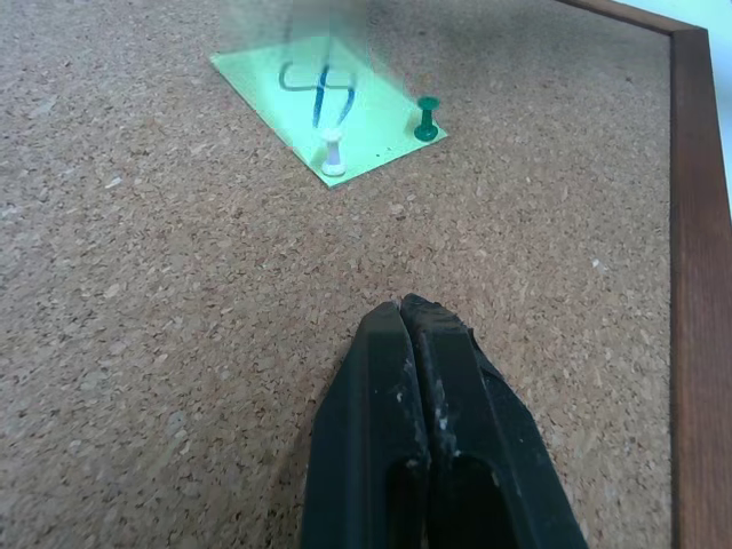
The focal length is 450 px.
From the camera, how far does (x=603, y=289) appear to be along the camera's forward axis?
121 mm

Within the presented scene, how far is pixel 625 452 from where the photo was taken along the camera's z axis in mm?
94

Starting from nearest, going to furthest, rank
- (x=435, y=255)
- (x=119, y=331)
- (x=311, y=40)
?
(x=119, y=331), (x=435, y=255), (x=311, y=40)

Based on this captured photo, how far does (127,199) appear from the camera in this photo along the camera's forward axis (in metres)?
0.12

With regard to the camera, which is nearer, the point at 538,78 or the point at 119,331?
the point at 119,331

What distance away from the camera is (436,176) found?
0.14m

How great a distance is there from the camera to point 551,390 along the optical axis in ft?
0.33

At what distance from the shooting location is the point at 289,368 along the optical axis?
96mm

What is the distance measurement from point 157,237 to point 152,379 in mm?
38

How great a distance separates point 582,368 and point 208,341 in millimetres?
86

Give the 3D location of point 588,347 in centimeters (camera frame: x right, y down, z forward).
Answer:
(5.5, 1.7, 10.9)

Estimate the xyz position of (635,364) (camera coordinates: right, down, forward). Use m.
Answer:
(0.066, 0.021, 0.108)

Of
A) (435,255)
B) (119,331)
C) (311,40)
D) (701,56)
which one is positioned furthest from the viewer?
(701,56)

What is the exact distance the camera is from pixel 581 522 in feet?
0.28

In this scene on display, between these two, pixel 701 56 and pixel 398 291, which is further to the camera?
pixel 701 56

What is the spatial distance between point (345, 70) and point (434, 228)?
8.2cm

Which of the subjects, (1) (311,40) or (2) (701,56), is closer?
(1) (311,40)

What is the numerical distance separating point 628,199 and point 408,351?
0.365ft

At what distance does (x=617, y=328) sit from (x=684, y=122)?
118mm

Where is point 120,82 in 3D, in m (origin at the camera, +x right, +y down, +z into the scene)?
(-0.081, -0.065, 0.147)

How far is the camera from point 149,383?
0.296 feet

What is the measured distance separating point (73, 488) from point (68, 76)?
132mm

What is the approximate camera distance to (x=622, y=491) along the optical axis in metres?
0.09
